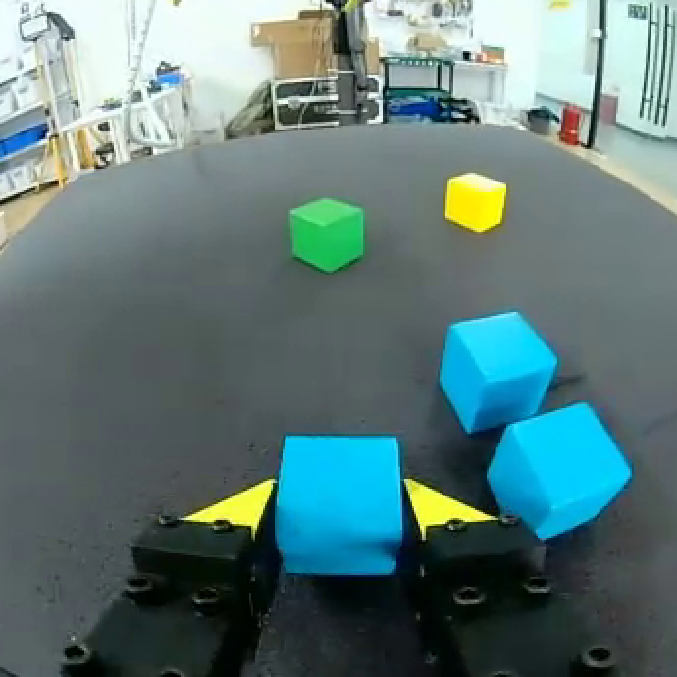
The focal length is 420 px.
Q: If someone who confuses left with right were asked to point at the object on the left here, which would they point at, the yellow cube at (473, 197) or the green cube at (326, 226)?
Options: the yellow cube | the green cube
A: the yellow cube
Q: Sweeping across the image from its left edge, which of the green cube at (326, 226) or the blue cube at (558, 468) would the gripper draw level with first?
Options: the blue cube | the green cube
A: the green cube
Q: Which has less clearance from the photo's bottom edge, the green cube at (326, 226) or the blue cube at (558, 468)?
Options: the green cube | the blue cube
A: the blue cube
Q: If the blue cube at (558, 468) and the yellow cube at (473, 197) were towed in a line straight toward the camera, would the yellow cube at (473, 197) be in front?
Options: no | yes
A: no
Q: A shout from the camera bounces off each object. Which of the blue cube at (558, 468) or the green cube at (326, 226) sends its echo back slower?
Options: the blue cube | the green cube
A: the green cube
